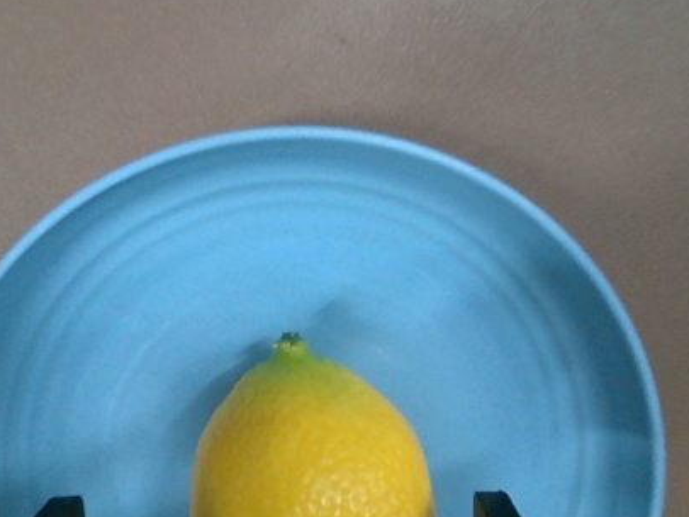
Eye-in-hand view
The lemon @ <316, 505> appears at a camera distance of 13.6 cm.
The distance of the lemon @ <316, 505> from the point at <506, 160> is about 10.7 cm.
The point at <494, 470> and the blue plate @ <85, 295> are 12.3 cm apart.
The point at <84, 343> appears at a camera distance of 16.9 cm.
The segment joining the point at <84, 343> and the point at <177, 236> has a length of 3.7 cm.
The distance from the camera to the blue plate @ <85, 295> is 16.6 cm.
